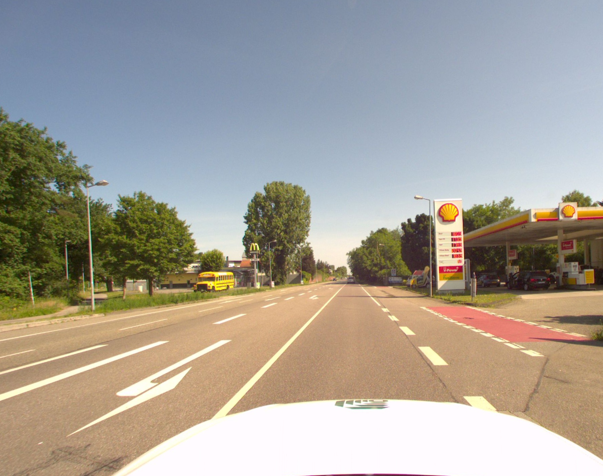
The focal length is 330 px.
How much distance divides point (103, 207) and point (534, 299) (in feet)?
159

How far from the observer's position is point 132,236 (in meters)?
30.8

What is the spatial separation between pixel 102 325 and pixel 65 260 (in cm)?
3230

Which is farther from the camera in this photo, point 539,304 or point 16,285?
point 16,285

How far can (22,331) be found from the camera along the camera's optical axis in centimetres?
1417

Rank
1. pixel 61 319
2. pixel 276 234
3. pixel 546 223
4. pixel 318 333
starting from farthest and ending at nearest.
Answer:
pixel 276 234 > pixel 546 223 > pixel 61 319 > pixel 318 333

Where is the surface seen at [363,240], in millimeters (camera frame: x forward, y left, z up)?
(74671, -14683, -654)

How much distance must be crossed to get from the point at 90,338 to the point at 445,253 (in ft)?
68.1

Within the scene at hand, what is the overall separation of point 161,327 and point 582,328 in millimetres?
13051

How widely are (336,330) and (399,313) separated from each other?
4.78 metres

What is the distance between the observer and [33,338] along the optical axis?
11.3 meters

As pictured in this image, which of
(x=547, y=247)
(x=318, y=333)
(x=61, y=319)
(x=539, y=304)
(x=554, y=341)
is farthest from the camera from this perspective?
(x=547, y=247)

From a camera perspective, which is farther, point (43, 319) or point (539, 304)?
point (43, 319)

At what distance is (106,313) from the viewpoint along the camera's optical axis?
19.9 metres

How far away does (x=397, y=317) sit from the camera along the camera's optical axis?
447 inches

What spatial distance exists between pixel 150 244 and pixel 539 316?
28.7m

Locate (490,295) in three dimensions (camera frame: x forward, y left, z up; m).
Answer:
(19.29, -12.37, -3.63)

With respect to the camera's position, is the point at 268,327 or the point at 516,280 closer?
the point at 268,327

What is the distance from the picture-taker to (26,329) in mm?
15011

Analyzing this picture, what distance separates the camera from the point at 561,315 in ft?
34.2

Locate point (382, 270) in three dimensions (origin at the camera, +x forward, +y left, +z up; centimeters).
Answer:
(6181, -1615, -632)

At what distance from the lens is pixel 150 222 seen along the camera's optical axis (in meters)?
31.6

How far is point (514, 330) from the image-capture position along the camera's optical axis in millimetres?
7883
